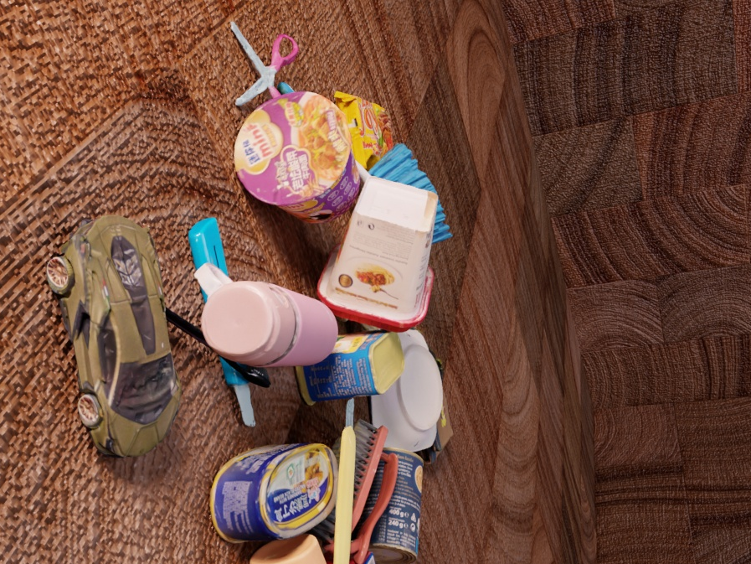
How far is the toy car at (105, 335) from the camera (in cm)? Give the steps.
Opposite edges: (90, 220), (145, 453)
Physical size ≈ 15.5 cm
Size in pixels = √((145 − 90)² + (453 − 220)²) = 239 px
Focal length ≈ 770 px
Depth = focal length × physical size ÷ size in pixels = 770 × 15.5 ÷ 239 = 49.9 cm
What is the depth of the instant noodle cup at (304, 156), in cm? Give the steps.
Opposite edges: (309, 92), (309, 222)
Physical size ≈ 12.6 cm
Size in pixels = 222 − 92 = 130 px
Depth = focal length × physical size ÷ size in pixels = 770 × 12.6 ÷ 130 = 74.6 cm
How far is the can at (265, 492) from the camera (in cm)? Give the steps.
Opposite edges: (210, 492), (335, 492)
Physical size ≈ 10.7 cm
Size in pixels = 335 − 210 = 125 px
Depth = focal length × physical size ÷ size in pixels = 770 × 10.7 ÷ 125 = 65.9 cm
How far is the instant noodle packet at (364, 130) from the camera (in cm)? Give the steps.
Opposite edges: (342, 92), (369, 170)
Physical size ≈ 10.8 cm
Size in pixels = √((369 − 342)² + (170 − 92)²) = 83 px
Depth = focal length × physical size ÷ size in pixels = 770 × 10.8 ÷ 83 = 100.2 cm
